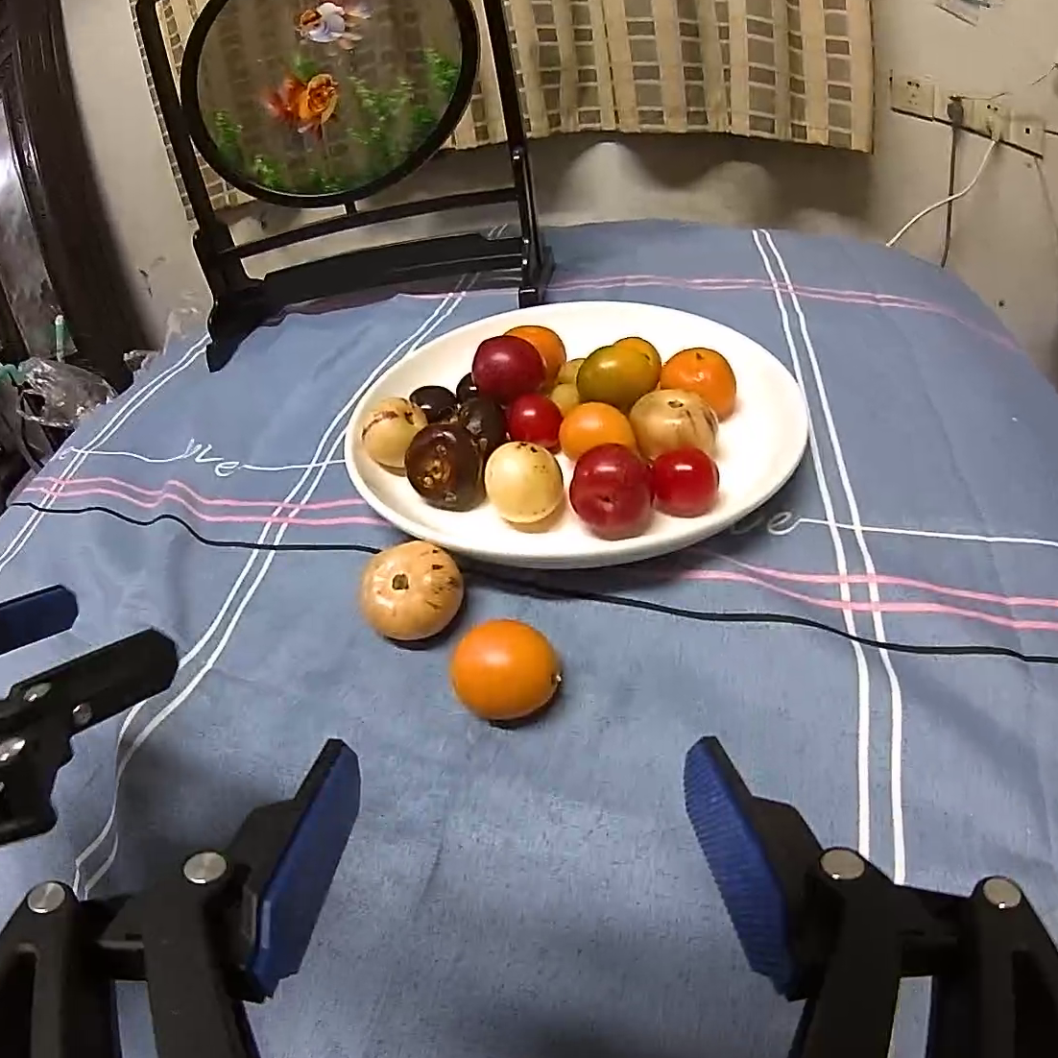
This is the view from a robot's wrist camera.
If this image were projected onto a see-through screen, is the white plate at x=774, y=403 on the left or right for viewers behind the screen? Left.
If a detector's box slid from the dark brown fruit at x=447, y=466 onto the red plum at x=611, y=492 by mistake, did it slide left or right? Right.
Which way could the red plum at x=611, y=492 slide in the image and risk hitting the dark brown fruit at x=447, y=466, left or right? Left.
